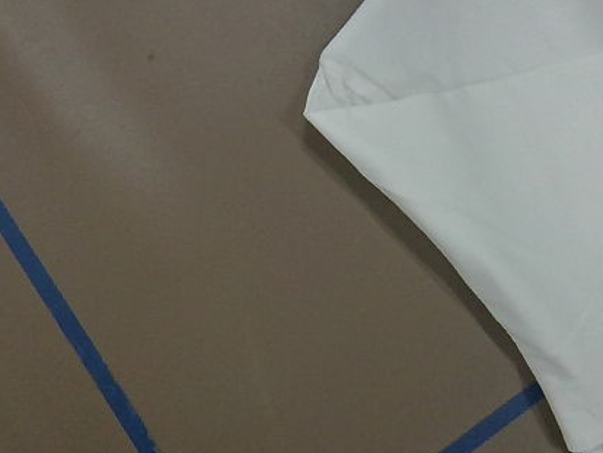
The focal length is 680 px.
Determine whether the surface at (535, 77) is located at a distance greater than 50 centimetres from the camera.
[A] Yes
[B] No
B
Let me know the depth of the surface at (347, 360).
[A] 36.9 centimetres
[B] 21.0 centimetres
A
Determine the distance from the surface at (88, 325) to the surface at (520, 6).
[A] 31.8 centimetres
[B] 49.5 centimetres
A
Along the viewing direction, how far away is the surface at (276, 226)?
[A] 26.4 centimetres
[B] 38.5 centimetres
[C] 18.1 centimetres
B
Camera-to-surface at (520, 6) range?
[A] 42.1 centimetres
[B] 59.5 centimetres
A
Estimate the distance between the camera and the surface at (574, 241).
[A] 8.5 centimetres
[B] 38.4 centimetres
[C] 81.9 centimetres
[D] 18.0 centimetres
B
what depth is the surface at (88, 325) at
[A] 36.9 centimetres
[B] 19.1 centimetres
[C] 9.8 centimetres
A
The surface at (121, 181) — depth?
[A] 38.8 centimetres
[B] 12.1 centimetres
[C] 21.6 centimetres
A
